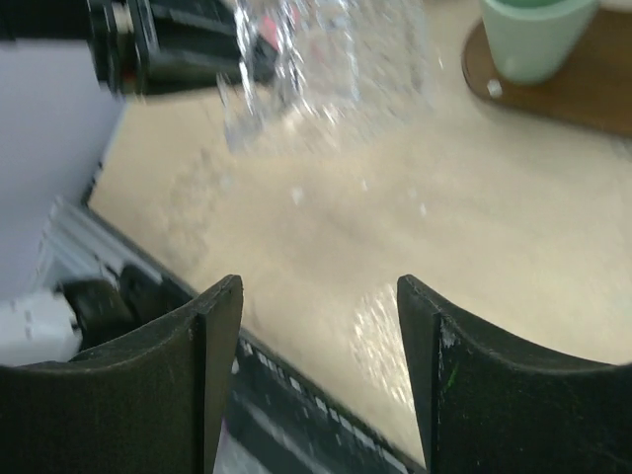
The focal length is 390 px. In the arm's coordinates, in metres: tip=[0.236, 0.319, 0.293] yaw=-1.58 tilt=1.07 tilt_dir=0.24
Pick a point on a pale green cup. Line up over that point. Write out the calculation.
Pale green cup: pixel (534, 35)
Where the gripper would land: (431, 286)
Gap right in the image ≈ 0.096 m
Gap up in the image ≈ 0.167 m
Image right, in the arm's axes = (cos(yaw), sin(yaw)) = (cos(-1.58), sin(-1.58)) = (-0.009, -1.000)
Image up, in the arm's axes = (-sin(yaw), cos(yaw)) = (1.000, -0.009)
Move = gap right · image right + gap up · image up = 0.096 · (-0.009, -1.000) + 0.167 · (1.000, -0.009) = (0.166, -0.098) m
New position = tip + move = (0.236, 0.319) + (0.166, -0.098) = (0.402, 0.221) m
Length of the move = √(0.166² + (-0.098)²) = 0.193 m
Lined up before the move (within 0.02 m)? 0.193 ≥ 0.02, so no
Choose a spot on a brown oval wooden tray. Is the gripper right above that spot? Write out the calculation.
Brown oval wooden tray: pixel (589, 94)
Where the gripper would land: (431, 286)
Gap right in the image ≈ 0.146 m
Gap up in the image ≈ 0.162 m
Image right, in the arm's axes = (cos(yaw), sin(yaw)) = (cos(-1.58), sin(-1.58)) = (-0.009, -1.000)
Image up, in the arm's axes = (-sin(yaw), cos(yaw)) = (1.000, -0.009)
Move = gap right · image right + gap up · image up = 0.146 · (-0.009, -1.000) + 0.162 · (1.000, -0.009) = (0.161, -0.147) m
New position = tip + move = (0.236, 0.319) + (0.161, -0.147) = (0.397, 0.172) m
Length of the move = √(0.161² + (-0.147)²) = 0.218 m
Lined up (within 0.02 m)? 0.218 ≥ 0.02, so no
